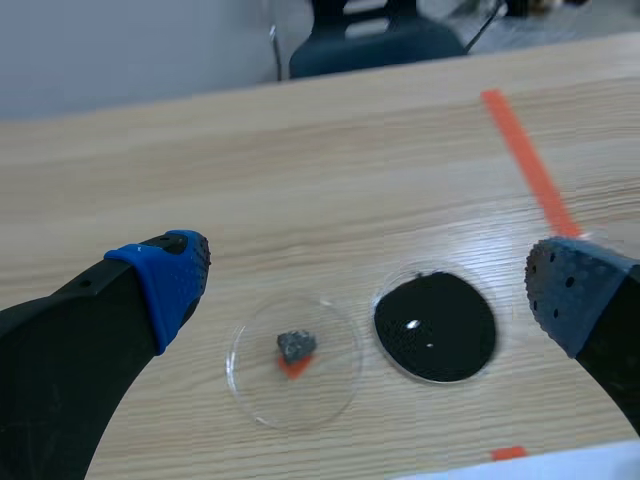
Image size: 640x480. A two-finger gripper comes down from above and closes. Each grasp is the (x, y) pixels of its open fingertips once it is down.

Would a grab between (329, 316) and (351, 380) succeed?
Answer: No

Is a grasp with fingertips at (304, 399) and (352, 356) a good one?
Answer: No

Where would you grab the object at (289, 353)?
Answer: [[287, 324], [312, 374]]

